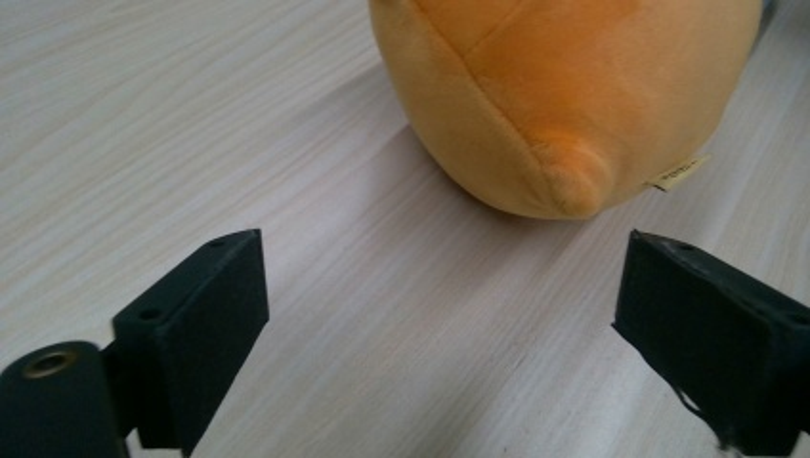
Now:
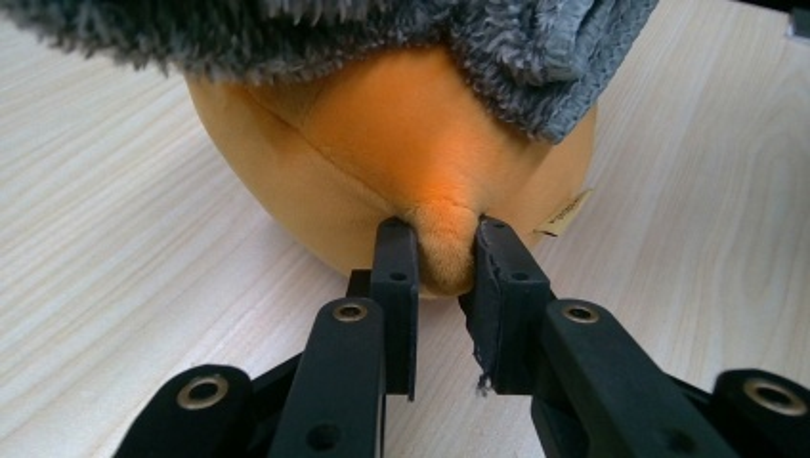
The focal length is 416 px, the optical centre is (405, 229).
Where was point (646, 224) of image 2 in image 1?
[742, 188]
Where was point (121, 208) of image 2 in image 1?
[267, 110]
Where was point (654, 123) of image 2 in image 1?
[756, 97]
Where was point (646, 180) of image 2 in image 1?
[745, 149]
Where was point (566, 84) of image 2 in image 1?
moved
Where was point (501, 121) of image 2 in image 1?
moved
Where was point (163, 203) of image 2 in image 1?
[304, 110]
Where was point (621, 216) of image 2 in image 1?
[719, 178]
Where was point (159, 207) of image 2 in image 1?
[301, 113]
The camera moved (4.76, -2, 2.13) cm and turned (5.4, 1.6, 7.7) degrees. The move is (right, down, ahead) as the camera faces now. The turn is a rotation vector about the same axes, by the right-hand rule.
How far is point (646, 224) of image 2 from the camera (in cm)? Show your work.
In image 1: (742, 188)
Lens distortion: small
Without the rotation = (742, 188) rotated by (-5.4, -1.6, -7.7) degrees = (714, 185)
Shift in x = 714 - 646 = 68 px
Pixels from centre = 714 - 405 = 309 px
Depth = (focal length * move right - pixels from centre * move ahead) / shift = (416 * 4.76 - 309 * 2.13) / 68 = (1980.16 - 658.17) / 68 = 1321.99 / 68 = 19.4 cm
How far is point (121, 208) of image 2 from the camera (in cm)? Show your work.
In image 1: (267, 110)
Lens distortion: small
Without the rotation = (267, 110) rotated by (-5.4, -1.6, -7.7) degrees = (245, 170)
Shift in x = 245 - 121 = 124 px
Pixels from centre = 245 - 405 = -160 px
Depth = (focal length * move right - pixels from centre * move ahead) / shift = (416 * 4.76 - (-160) * 2.13) / 124 = (1980.16 - (-340.8)) / 124 = 2320.96 / 124 = 18.7 cm
